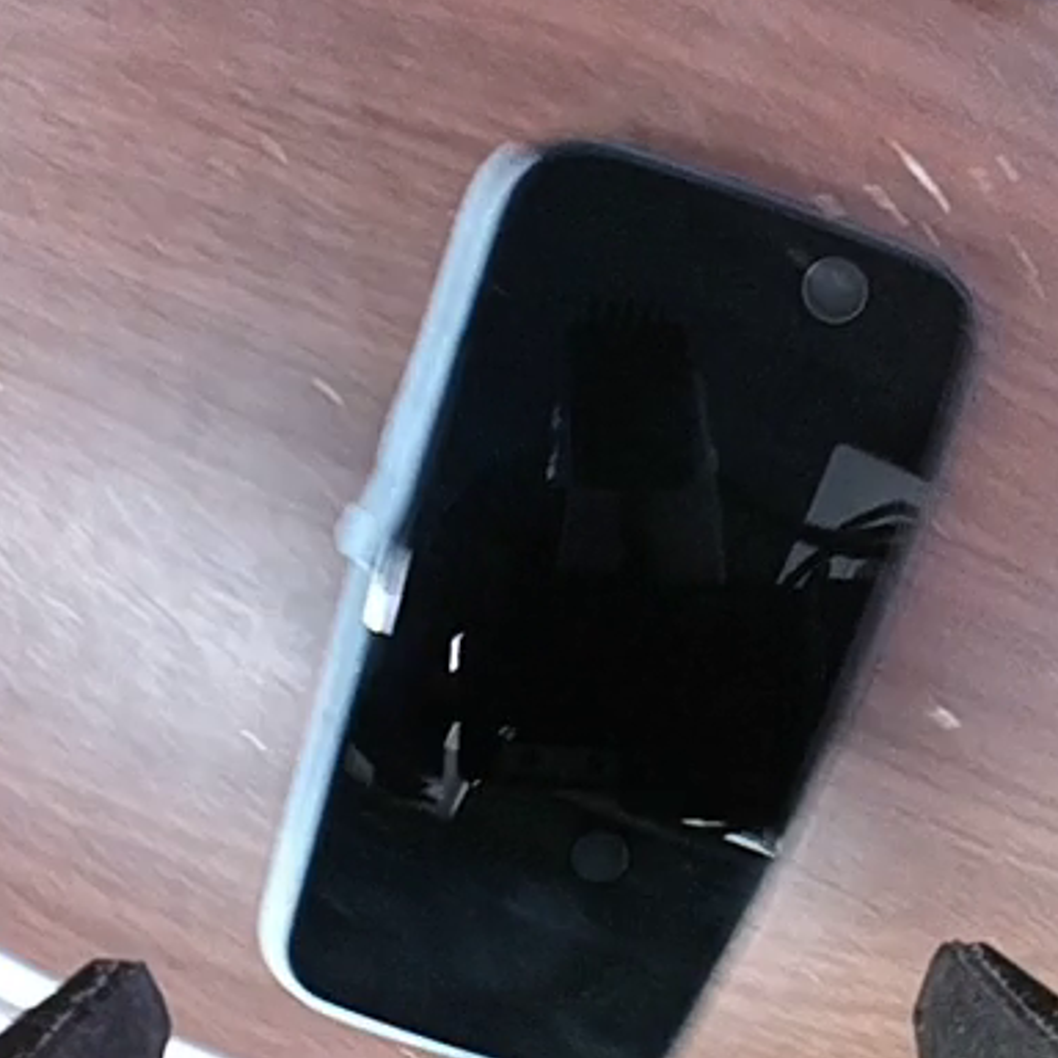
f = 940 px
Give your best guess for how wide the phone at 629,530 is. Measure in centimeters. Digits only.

8.4

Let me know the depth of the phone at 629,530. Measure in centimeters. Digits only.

13.5

